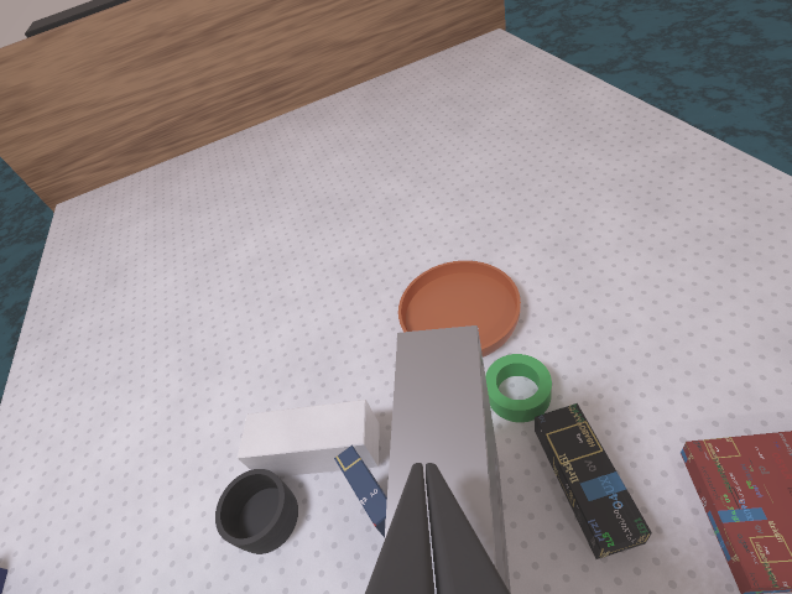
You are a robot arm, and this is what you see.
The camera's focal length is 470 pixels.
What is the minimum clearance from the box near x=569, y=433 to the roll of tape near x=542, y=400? approx. 0.9 cm
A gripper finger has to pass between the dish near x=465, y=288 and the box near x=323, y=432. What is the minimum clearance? approx. 7.0 cm
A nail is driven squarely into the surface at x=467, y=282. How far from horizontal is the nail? approx. 90°
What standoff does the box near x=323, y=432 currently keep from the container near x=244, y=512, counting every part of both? approx. 0.5 cm
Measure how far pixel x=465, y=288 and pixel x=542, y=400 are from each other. approx. 14.0 cm
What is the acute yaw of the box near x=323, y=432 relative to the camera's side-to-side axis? approx. 0°
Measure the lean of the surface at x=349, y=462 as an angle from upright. approx. 90°
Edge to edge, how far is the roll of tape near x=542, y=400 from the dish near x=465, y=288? approx. 1.6 cm
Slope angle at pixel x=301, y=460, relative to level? approx. 90°
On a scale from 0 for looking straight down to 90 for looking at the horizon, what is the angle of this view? approx. 43°
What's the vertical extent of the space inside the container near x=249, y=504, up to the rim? approx. 2.6 cm
